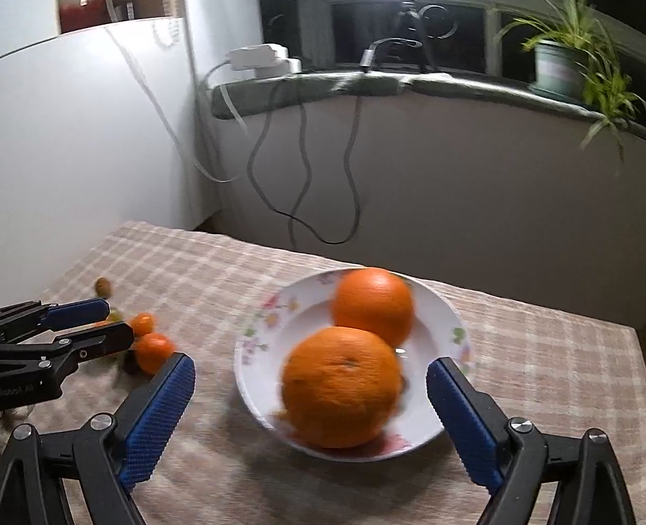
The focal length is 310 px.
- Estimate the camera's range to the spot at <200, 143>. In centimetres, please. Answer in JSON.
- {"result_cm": 67.1}
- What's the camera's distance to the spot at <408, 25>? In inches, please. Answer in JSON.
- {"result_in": 19.0}
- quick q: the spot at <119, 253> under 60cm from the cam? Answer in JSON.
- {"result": true}
